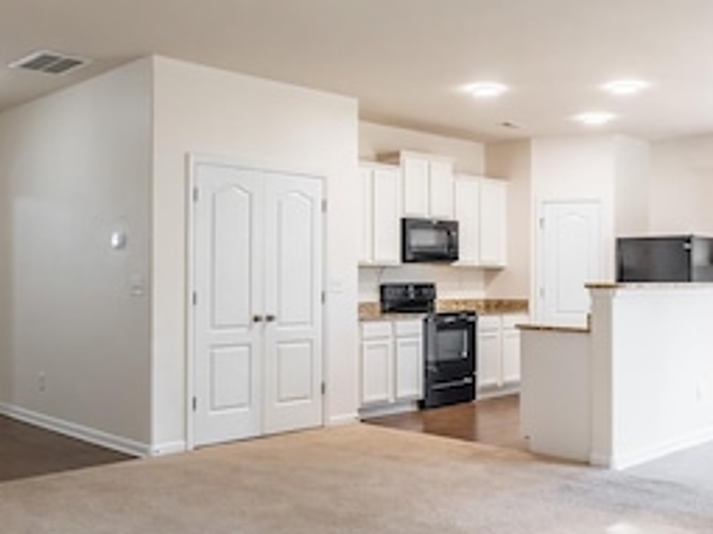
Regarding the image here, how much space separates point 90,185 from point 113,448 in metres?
1.97

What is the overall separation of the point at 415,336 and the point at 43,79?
3800 mm

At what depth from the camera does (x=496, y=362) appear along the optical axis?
862 cm

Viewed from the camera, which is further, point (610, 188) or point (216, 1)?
point (610, 188)

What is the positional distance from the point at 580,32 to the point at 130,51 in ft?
9.67

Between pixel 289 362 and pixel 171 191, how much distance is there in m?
1.63

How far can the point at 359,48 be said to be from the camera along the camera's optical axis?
216 inches

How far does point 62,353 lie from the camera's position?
263 inches

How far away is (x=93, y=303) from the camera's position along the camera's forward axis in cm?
628

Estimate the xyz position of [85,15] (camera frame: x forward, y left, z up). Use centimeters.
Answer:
(487, 156, 145)

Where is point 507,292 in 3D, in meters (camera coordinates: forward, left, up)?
(9.22, -1.69, -0.29)

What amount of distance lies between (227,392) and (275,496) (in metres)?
1.59

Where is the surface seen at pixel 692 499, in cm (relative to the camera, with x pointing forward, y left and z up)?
(444, -183, -126)

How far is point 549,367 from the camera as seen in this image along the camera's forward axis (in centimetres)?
556

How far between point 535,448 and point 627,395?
744mm

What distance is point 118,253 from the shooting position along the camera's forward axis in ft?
19.7

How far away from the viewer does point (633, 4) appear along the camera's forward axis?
14.8 ft

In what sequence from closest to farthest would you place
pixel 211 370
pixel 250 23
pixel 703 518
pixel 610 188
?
pixel 703 518
pixel 250 23
pixel 211 370
pixel 610 188

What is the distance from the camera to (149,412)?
18.6ft

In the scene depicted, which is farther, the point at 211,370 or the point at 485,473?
the point at 211,370

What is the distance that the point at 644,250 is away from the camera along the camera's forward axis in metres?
8.14

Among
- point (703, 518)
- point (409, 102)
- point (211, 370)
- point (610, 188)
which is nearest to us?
point (703, 518)
